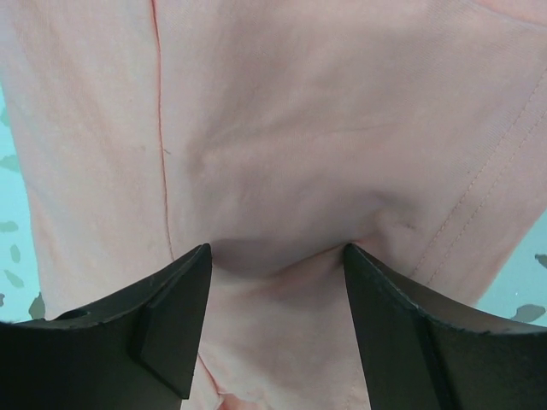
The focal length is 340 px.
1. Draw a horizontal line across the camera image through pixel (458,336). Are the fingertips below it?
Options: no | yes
no
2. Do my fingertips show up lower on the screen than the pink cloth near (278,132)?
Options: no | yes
yes
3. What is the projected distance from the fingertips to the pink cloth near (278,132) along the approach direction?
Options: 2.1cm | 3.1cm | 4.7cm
3.1cm
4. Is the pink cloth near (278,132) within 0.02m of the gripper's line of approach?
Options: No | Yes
No
